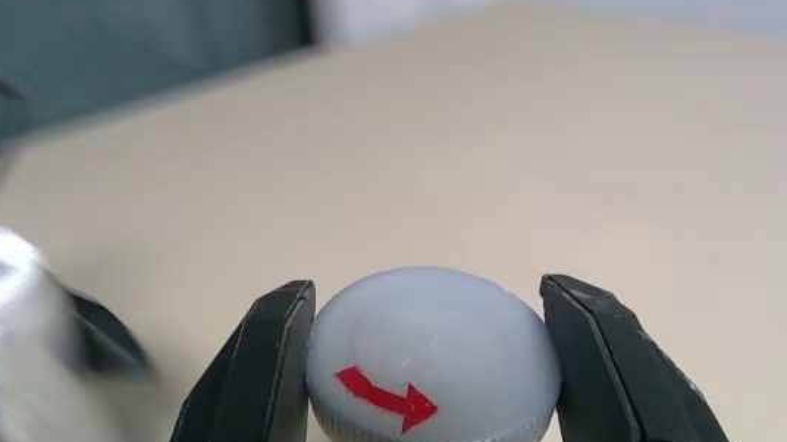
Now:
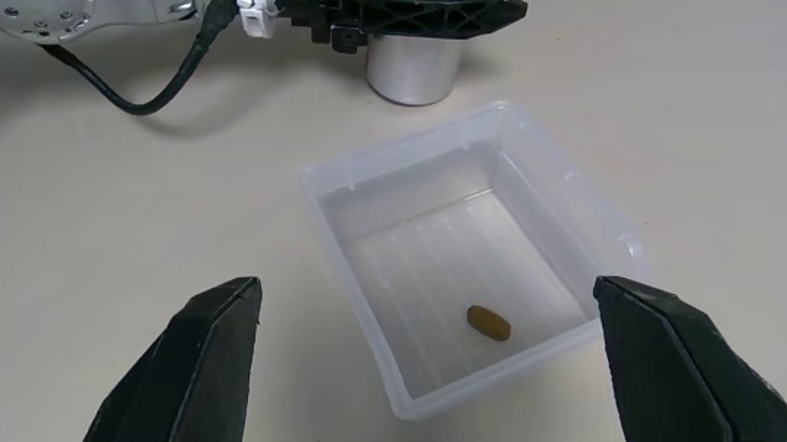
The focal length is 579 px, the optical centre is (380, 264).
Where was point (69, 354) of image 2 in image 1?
out of view
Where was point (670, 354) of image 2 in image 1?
on the gripper
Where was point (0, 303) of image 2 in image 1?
out of view
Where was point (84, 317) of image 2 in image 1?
out of view
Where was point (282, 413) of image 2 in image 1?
out of view
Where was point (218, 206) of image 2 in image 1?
out of view
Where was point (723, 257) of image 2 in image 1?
out of view
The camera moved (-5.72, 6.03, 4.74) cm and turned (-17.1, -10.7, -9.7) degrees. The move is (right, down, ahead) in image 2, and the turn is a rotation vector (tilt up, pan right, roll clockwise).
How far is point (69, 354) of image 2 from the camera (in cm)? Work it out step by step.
Same point in image 1: out of view, so can't triangulate
Estimated depth ≈ 23.9 cm
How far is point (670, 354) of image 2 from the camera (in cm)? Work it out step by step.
Same point in image 1: it moves with the camera, so can't triangulate
Estimated depth ≈ 9.2 cm
